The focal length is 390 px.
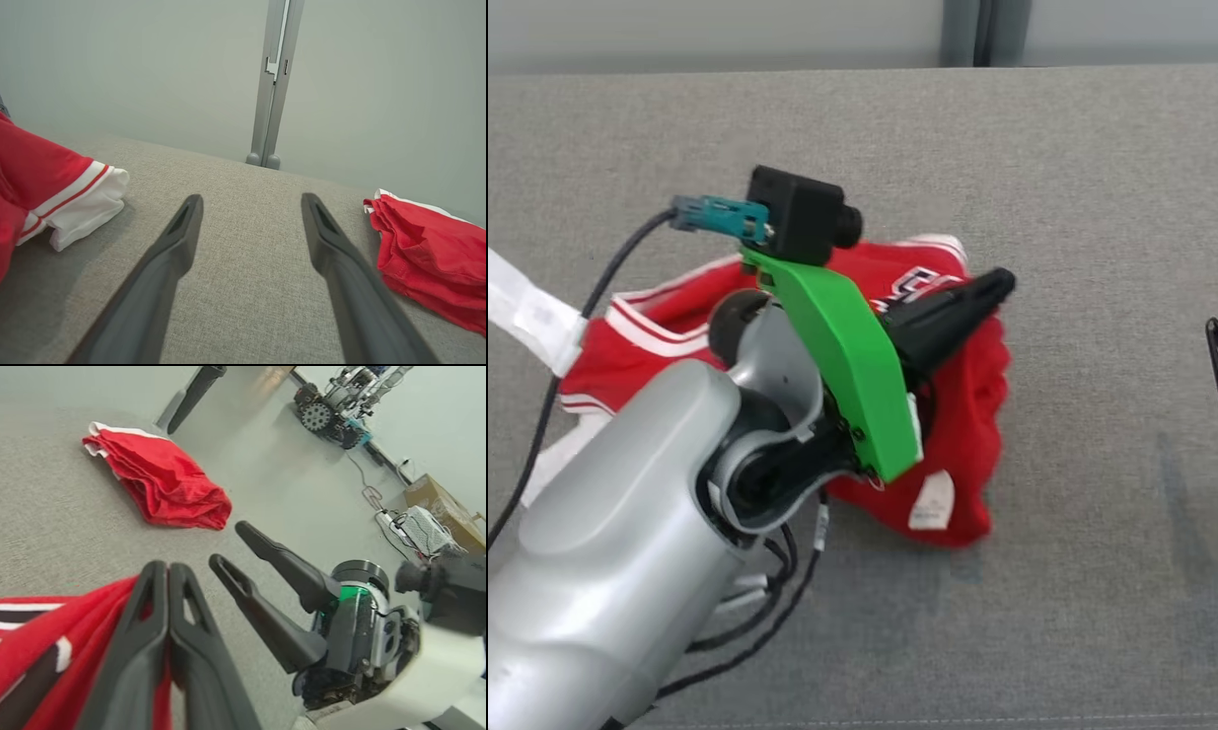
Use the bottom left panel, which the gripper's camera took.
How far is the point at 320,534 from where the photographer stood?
2.031m

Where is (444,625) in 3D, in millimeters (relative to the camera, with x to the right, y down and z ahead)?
(94, 37, 205)

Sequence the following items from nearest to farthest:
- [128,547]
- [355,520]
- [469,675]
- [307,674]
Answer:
[469,675], [307,674], [128,547], [355,520]

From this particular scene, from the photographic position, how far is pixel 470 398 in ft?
11.219

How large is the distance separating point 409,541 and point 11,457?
9.214ft

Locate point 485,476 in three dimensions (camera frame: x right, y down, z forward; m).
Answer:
(1.914, -0.569, 3.532)

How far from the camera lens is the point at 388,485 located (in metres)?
3.436

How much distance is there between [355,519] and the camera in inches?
100.76

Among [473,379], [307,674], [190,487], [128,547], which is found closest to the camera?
[307,674]

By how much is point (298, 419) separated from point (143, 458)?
294.9 centimetres

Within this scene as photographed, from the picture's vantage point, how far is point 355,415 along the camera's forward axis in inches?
123.39

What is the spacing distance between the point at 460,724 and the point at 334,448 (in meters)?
3.392

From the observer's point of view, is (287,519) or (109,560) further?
(287,519)

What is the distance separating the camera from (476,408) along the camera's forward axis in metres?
3.427

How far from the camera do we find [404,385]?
11.645 ft

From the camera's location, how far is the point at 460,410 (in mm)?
3463

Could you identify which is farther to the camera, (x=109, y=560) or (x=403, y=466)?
(x=403, y=466)

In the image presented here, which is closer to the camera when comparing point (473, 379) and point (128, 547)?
point (128, 547)

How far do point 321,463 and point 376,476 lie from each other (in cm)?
75.7

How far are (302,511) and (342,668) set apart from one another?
1.901 meters

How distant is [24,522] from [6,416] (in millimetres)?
159

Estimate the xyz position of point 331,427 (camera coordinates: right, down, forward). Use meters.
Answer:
(0.640, -0.897, 3.075)

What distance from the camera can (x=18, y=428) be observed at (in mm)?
368
